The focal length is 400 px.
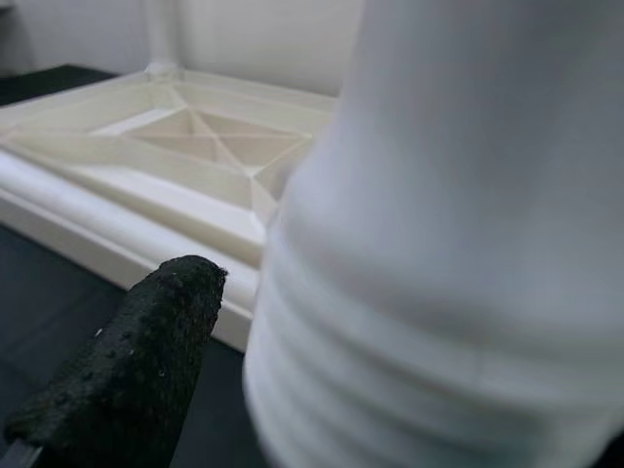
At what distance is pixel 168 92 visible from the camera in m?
0.542

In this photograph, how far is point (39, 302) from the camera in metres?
0.256

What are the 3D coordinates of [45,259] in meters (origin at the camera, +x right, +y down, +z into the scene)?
(-0.201, 0.022, 0.291)

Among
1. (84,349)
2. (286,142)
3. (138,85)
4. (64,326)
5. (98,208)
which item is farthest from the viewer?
(138,85)

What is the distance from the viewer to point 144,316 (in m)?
0.067

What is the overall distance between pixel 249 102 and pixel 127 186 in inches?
8.88

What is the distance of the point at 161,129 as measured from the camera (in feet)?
1.505

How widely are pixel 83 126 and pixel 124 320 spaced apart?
0.475 m

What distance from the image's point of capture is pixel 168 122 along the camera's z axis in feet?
1.553

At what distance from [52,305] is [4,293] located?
3.8 cm

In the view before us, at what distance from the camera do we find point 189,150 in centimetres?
40.0

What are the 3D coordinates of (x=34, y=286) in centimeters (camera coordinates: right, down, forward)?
(-19.2, 3.8, 26.8)

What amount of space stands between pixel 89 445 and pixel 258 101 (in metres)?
0.502

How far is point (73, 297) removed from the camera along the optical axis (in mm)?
260

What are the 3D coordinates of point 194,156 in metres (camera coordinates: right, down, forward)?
(-0.122, -0.075, 0.396)

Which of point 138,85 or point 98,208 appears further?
point 138,85

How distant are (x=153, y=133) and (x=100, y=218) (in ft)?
0.691

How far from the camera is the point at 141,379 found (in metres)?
0.060

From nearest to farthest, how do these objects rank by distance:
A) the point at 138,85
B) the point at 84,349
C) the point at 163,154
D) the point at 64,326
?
the point at 84,349
the point at 64,326
the point at 163,154
the point at 138,85

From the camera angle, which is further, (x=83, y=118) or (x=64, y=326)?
(x=83, y=118)

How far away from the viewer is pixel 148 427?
0.200 ft

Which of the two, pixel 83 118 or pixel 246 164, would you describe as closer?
pixel 246 164

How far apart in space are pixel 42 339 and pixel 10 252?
107mm
